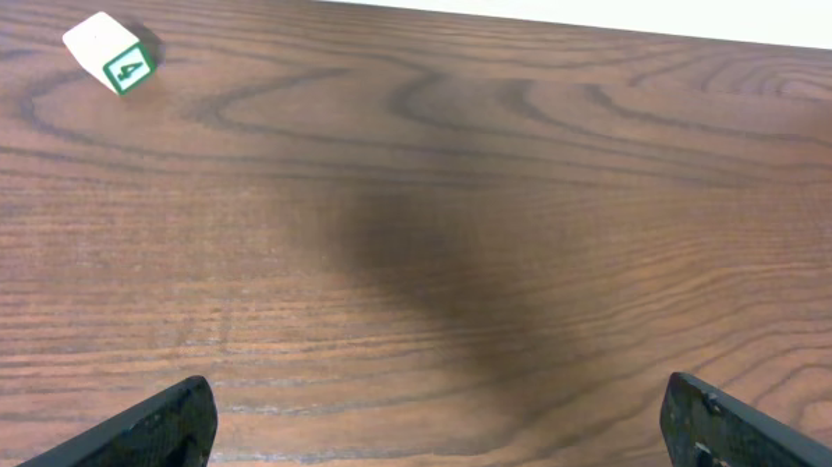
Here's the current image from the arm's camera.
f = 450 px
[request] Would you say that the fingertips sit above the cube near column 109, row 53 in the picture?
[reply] No
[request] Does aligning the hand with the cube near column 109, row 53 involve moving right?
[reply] No
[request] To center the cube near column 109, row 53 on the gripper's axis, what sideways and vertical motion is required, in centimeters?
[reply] left by 19.4, up by 6.6
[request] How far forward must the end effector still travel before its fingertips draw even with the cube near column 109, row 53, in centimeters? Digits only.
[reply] 22.0
